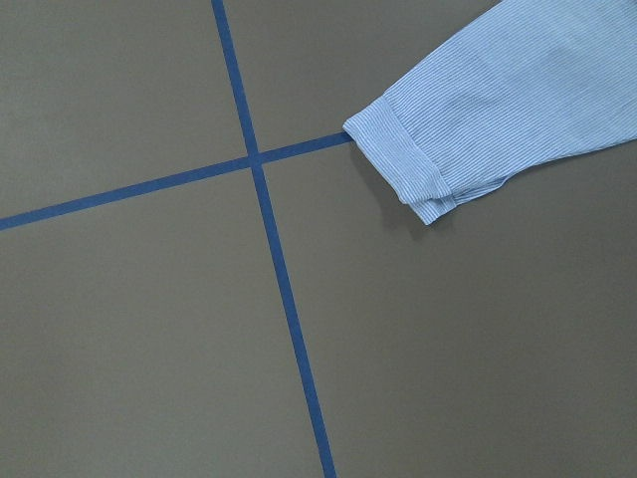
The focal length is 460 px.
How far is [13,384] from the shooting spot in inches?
15.85

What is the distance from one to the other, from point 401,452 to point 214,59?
37.9 centimetres

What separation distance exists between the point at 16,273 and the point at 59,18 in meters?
0.232

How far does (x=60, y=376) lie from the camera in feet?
1.319

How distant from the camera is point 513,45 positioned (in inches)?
15.87

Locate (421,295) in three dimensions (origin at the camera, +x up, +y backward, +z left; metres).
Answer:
(-0.046, -0.399, -0.088)

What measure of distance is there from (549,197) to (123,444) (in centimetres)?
42.5

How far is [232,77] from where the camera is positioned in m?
0.411

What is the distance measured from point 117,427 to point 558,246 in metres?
0.411

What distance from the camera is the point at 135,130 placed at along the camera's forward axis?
41.0 cm

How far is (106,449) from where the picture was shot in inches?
15.70

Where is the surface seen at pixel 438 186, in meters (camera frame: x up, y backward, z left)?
(0.047, -0.394, -0.102)

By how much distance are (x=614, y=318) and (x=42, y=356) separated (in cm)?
49.5

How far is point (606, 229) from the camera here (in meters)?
0.398

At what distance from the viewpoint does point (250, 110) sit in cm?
40.9

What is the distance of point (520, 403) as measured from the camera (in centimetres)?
39.3

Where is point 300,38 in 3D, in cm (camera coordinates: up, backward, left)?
(18.1, -41.1, 1.7)

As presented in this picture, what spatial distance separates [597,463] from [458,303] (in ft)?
0.585
